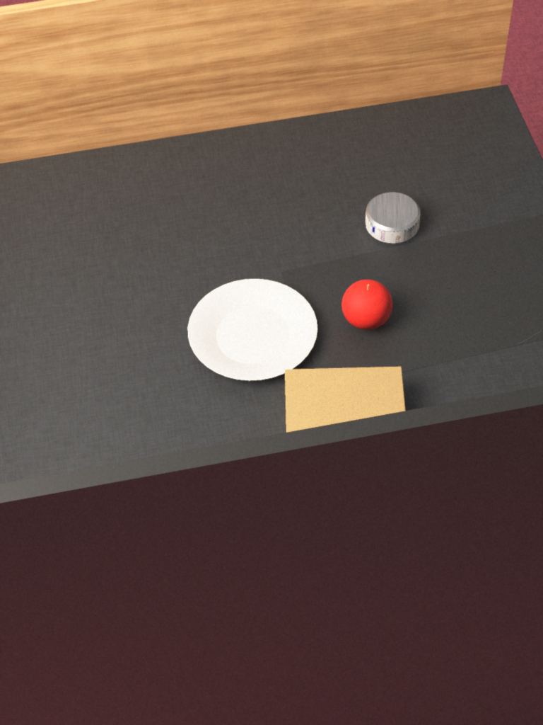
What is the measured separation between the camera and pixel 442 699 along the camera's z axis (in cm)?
173.1

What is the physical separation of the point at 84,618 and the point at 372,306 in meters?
0.699

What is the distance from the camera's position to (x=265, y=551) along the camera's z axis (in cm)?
130.5

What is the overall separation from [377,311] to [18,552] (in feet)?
2.583

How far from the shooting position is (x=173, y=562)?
1.286 m

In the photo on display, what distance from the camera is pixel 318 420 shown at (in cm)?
173.3

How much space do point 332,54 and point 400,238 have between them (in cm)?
38.3

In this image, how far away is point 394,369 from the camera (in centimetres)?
178.1

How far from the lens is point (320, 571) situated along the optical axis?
136.4 cm

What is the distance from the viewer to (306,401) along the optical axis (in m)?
1.752

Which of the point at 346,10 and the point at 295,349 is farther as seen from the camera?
the point at 346,10

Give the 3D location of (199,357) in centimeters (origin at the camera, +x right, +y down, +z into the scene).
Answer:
(-10.5, -0.8, 184.3)

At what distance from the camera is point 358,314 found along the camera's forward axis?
1846 mm

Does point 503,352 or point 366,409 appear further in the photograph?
point 503,352

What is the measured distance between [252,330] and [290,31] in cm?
54.2

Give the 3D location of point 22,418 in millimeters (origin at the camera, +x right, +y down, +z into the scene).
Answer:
(-354, 80, 1810)
